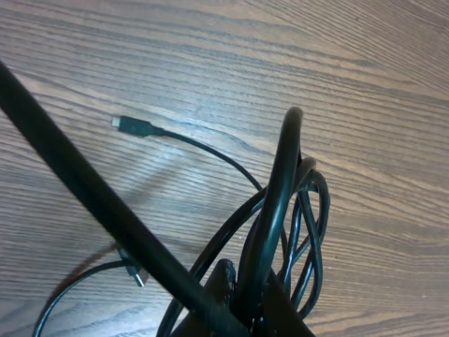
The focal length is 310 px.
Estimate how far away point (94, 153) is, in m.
0.237
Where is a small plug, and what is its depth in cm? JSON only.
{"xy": [135, 126], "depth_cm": 24.8}
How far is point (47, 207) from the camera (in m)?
0.224
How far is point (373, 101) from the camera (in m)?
0.351
